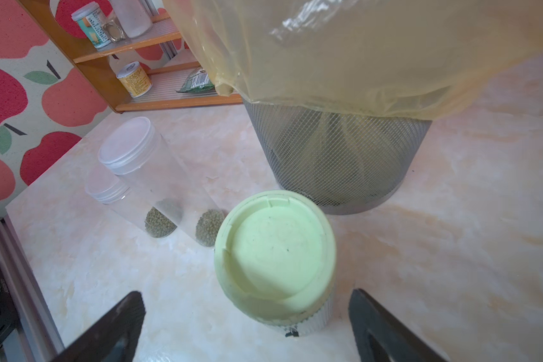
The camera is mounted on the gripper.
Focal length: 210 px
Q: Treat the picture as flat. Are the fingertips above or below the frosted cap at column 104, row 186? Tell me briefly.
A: The fingertips appear below the frosted cap at column 104, row 186 in the picture.
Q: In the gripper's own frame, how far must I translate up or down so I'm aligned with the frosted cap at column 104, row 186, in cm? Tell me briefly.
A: The gripper should go 3.4 centimeters down.
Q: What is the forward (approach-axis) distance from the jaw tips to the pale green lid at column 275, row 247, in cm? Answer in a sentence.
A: Only counting the approach direction, the pale green lid at column 275, row 247 is forward of the fingertip plane by 4.0 centimeters.
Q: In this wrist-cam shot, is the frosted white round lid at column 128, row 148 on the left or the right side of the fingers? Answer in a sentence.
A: The frosted white round lid at column 128, row 148 lies to the gripper's left.
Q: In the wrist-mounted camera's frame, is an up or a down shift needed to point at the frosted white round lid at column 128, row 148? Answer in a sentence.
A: Going by the hand-eye camera, the hand must shift toward the frosted white round lid at column 128, row 148 up.
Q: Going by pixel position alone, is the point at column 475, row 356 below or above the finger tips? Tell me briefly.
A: In the frame, the point at column 475, row 356 is below the finger tips.
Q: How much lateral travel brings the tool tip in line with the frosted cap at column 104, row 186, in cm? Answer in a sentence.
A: Laterally, the frosted cap at column 104, row 186 lies away from the gripper tips by 17.0 centimeters left.
